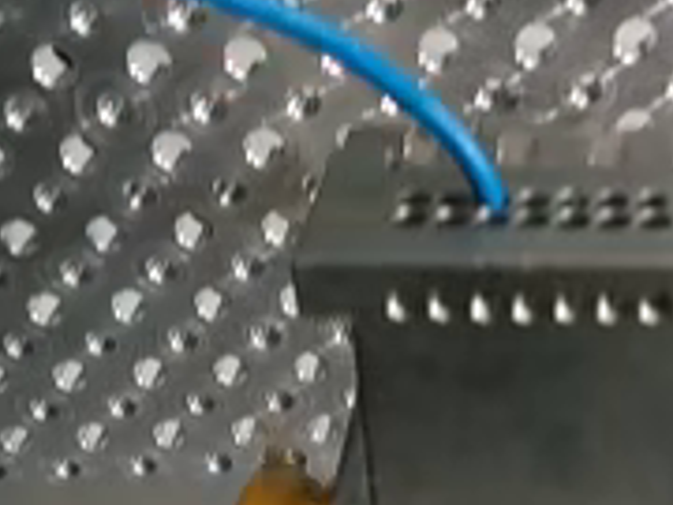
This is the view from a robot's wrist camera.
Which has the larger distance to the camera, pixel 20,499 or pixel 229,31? pixel 20,499
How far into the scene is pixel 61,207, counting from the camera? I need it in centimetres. 26.9 cm
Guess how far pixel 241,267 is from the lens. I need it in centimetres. 26.8 cm
